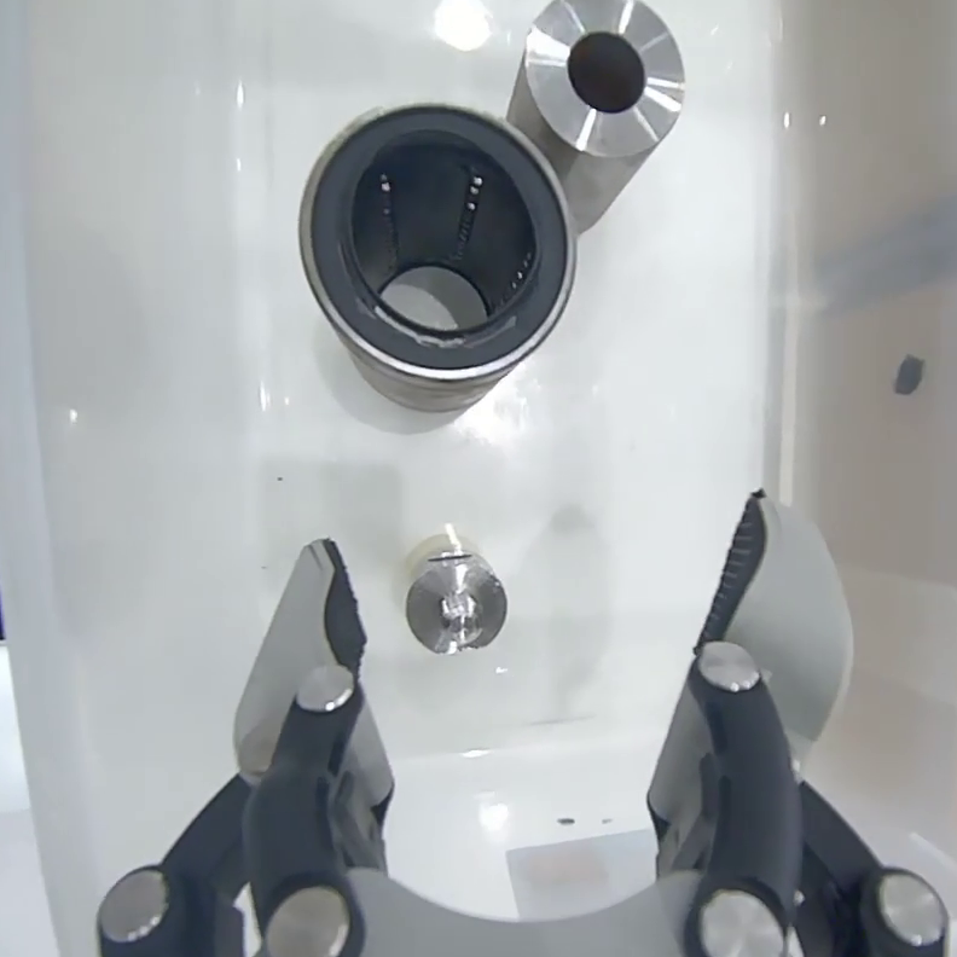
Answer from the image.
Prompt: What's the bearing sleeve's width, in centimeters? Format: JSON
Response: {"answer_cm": 5.1}

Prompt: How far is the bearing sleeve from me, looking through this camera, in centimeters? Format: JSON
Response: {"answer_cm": 15.9}

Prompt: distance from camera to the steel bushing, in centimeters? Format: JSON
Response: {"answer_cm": 13.0}

